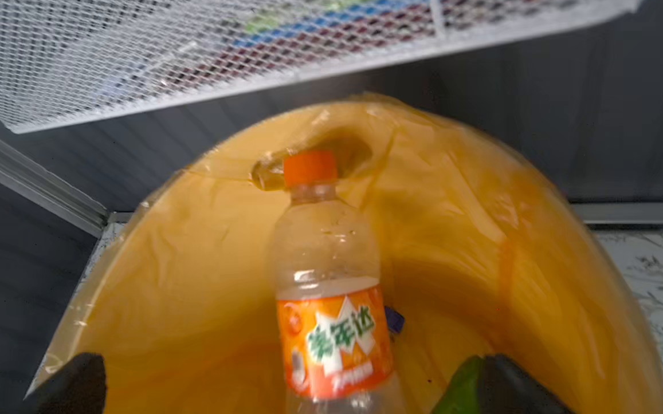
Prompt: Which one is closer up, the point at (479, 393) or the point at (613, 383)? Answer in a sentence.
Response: Comparing the point at (479, 393) and the point at (613, 383), the smaller distance from the camera belongs to the point at (479, 393).

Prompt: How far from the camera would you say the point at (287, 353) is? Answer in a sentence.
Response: The point at (287, 353) sits 23.5 centimetres from the camera.

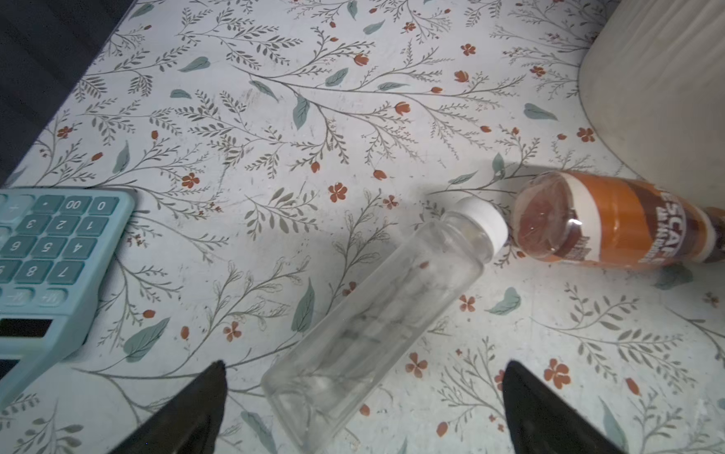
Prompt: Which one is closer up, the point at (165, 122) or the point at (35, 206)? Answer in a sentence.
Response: Comparing the point at (165, 122) and the point at (35, 206), the smaller distance from the camera belongs to the point at (35, 206).

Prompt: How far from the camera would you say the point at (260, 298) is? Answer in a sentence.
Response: The point at (260, 298) sits 20.4 centimetres from the camera.

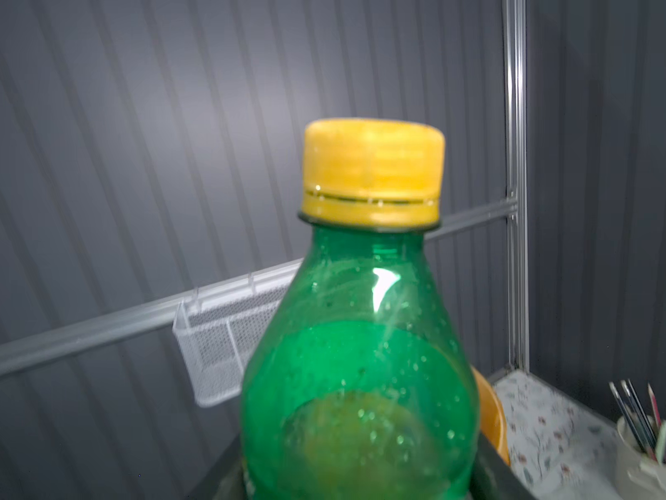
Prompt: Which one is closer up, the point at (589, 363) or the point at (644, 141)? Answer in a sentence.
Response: Comparing the point at (589, 363) and the point at (644, 141), the smaller distance from the camera belongs to the point at (644, 141).

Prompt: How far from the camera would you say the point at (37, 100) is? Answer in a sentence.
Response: The point at (37, 100) sits 38.8 centimetres from the camera.

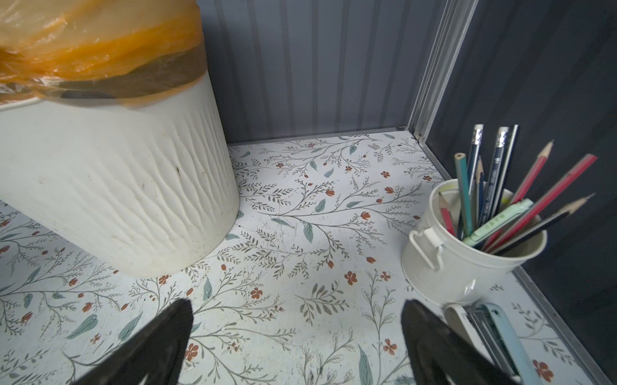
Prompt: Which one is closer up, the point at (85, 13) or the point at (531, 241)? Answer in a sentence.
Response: Comparing the point at (85, 13) and the point at (531, 241), the smaller distance from the camera belongs to the point at (85, 13).

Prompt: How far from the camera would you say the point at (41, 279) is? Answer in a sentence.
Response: The point at (41, 279) sits 31.7 centimetres from the camera.

